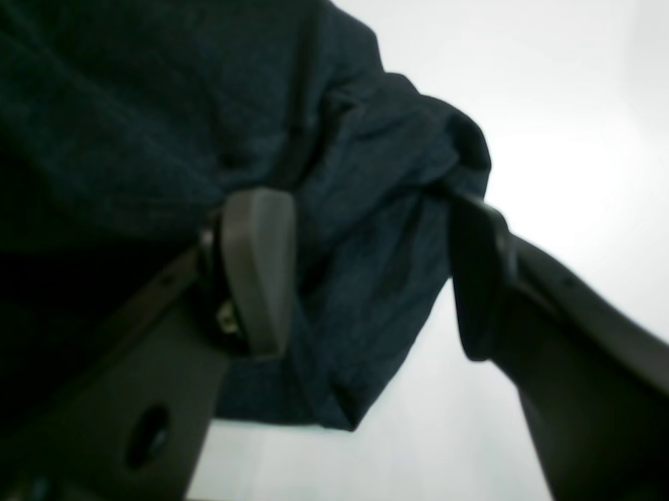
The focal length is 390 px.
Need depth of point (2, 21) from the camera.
Around 138 mm

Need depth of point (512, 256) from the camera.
Around 79 mm

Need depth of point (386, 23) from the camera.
Around 172 mm

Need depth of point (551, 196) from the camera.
Around 197 mm

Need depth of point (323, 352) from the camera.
Around 169 mm

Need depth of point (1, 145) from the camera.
Around 131 mm

